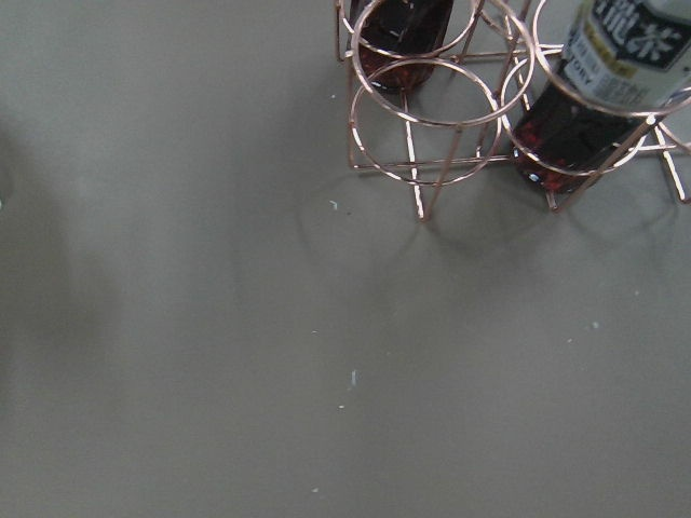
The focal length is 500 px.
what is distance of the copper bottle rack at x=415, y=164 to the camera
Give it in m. about 0.346m
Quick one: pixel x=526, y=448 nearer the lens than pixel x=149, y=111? yes
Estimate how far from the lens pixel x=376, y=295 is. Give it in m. about 0.320m
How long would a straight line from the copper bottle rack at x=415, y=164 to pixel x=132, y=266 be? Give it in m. about 0.200m
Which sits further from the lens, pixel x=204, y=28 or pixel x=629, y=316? pixel x=204, y=28
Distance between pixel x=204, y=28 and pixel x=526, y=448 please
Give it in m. about 0.370m
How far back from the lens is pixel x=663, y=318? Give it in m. about 0.314m
